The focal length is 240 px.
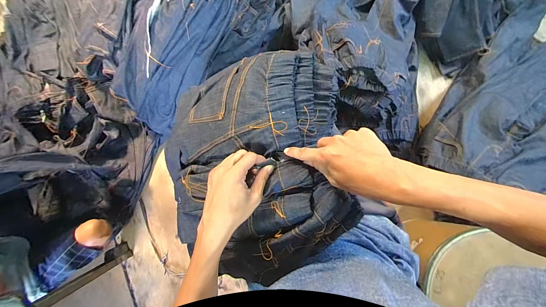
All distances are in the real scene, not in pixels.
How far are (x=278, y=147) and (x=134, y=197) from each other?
1041 mm

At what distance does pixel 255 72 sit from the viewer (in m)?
0.451

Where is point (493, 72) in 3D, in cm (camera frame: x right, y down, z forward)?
(92.1, -34.0, 99.8)

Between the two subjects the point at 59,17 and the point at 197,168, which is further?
the point at 59,17

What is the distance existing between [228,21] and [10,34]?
1191mm

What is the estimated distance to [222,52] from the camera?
0.872 metres

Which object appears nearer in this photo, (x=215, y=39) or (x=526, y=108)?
(x=215, y=39)

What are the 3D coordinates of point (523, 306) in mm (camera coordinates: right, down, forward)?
(249, 153, 238)

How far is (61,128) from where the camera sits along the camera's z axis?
1050mm

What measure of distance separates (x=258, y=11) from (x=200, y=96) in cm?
45.2

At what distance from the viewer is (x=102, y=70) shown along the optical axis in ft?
3.206

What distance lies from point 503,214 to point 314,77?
0.322 m

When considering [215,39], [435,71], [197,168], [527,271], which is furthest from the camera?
[435,71]

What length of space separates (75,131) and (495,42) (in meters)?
1.850

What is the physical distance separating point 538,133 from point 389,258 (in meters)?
0.856

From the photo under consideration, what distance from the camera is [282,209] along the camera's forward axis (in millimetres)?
389

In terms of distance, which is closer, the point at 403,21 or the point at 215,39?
the point at 215,39

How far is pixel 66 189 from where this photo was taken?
43.75 inches

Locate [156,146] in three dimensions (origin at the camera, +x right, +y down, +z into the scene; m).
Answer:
(-0.571, -0.035, 1.168)

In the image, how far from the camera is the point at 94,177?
1050mm

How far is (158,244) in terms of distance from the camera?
1.183 meters

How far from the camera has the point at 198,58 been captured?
87.3cm

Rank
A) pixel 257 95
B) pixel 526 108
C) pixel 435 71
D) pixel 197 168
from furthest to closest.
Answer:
pixel 435 71
pixel 526 108
pixel 197 168
pixel 257 95
